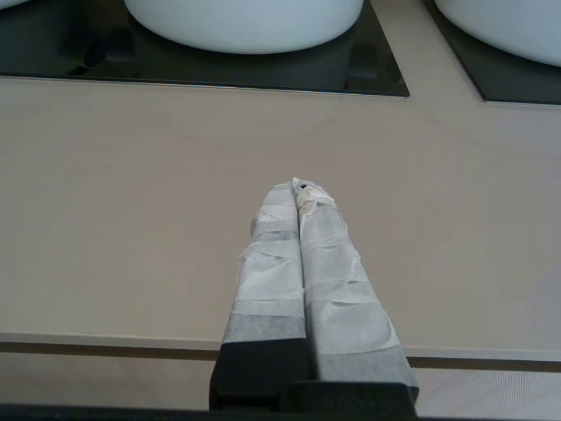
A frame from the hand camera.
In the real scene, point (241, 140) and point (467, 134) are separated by 221 mm, point to point.
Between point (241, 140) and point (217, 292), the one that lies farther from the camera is point (241, 140).
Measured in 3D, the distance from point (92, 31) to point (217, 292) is 382 mm.
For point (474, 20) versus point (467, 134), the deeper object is point (474, 20).
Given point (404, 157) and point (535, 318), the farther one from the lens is point (404, 157).
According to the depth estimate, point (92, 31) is 444 mm from the camera.
